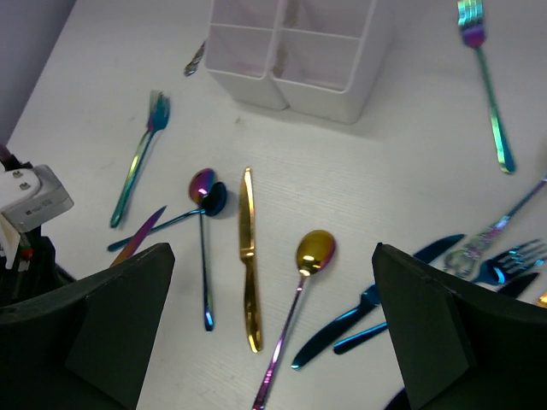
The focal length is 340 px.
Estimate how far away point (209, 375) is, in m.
0.377
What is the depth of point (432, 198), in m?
0.345
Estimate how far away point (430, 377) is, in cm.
9.4
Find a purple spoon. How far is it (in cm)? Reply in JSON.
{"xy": [318, 245], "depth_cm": 36.3}
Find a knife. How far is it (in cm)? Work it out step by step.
Position in the image: (251, 307)
Edge pixels: (243, 174), (254, 352)
Apparent span = √((254 − 243)² + (352 − 174)²) = 178 px
Physical span ≈ 21.1 cm
Depth = focal length × physical span ÷ apparent span = 340 × 21.1 ÷ 178 = 40.3 cm
